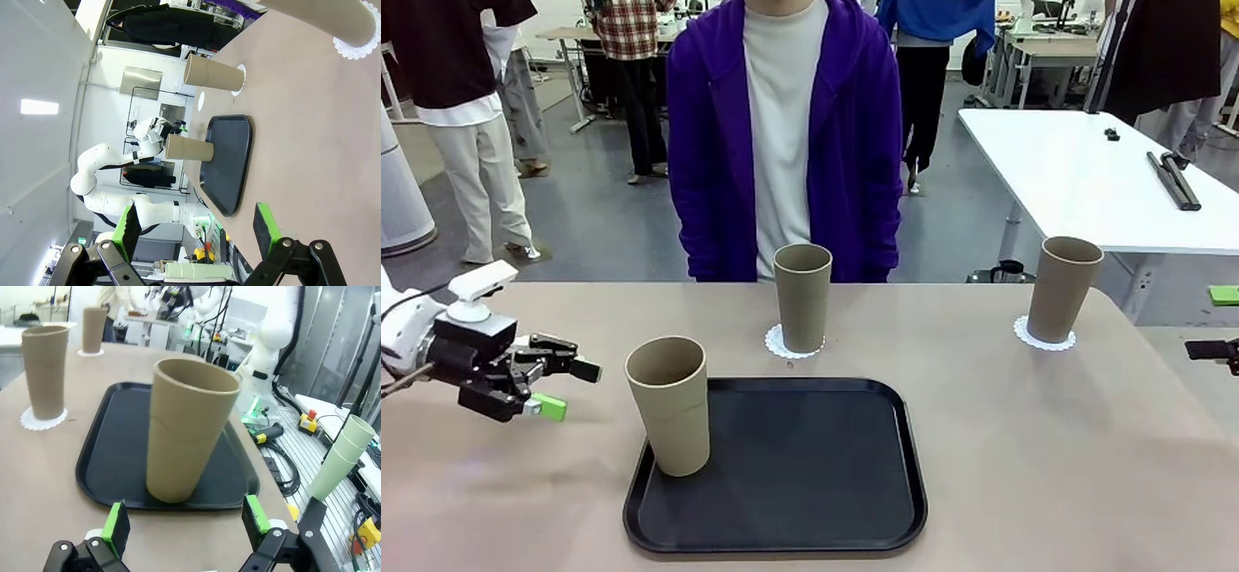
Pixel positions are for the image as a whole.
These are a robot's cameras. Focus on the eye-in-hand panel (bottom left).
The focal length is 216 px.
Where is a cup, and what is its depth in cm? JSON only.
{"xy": [187, 429], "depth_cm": 18.0}
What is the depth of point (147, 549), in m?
0.20
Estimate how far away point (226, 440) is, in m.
0.40
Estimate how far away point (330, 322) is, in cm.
210.3
